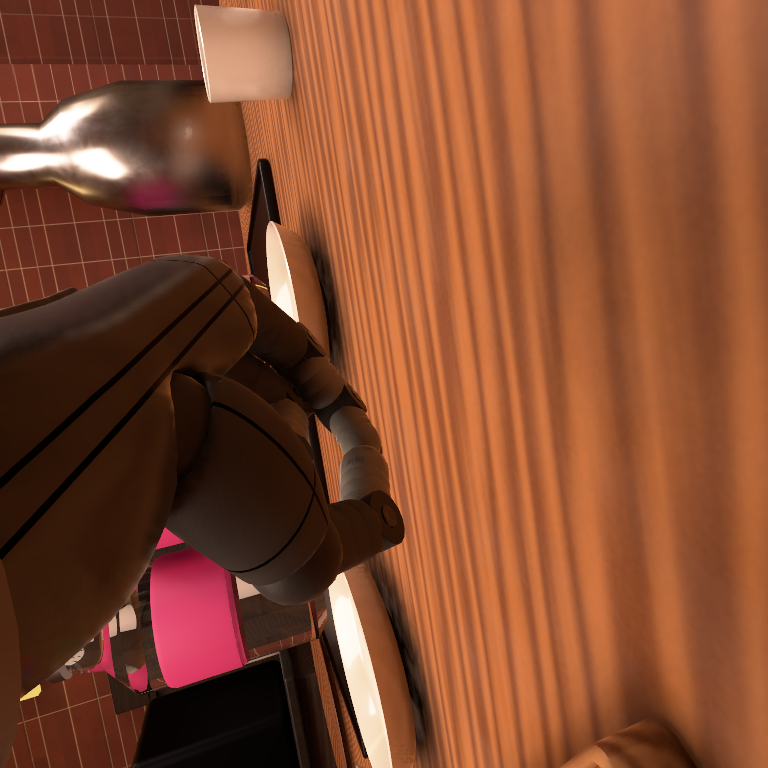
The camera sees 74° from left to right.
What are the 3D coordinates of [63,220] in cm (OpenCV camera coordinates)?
(-190.8, -97.4, 300.9)

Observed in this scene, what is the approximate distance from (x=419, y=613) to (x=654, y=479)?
326 mm

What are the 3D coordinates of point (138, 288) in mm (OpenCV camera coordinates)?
(-41, -16, 84)

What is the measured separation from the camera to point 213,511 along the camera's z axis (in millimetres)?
76

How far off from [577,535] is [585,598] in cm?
2.6

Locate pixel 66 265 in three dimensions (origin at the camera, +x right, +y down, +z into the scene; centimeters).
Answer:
(-189.6, -70.8, 301.8)

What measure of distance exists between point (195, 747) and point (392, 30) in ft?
7.576

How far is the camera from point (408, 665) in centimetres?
50.0

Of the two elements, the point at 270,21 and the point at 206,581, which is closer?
the point at 270,21

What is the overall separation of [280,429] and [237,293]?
36 millimetres

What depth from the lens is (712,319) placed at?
125mm

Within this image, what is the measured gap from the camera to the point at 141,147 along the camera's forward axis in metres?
0.958

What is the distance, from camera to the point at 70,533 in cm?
5.2

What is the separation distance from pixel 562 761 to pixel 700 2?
29.1 cm

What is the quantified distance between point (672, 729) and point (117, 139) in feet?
3.726

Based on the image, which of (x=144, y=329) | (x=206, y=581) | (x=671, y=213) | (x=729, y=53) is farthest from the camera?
(x=206, y=581)

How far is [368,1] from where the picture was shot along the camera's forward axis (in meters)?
0.298

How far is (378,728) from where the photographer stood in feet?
1.904

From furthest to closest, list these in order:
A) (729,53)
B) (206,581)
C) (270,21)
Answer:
(206,581), (270,21), (729,53)

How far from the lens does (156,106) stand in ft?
3.154

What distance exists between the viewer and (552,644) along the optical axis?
22.7 cm

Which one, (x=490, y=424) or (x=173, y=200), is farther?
(x=173, y=200)

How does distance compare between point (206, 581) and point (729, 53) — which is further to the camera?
point (206, 581)
